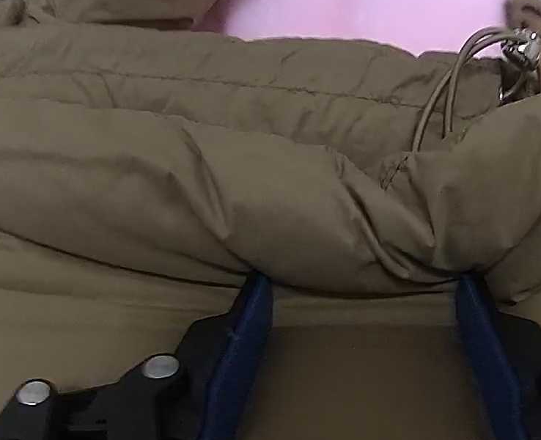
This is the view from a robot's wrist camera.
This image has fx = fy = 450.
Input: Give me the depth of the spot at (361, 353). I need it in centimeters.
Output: Around 11.3 centimeters.
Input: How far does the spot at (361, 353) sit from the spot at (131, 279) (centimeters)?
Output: About 7.0 centimeters apart.
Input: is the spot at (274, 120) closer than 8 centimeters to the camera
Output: no
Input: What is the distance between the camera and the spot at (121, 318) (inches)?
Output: I'd estimate 5.0 inches.
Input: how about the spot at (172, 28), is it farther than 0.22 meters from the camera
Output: no
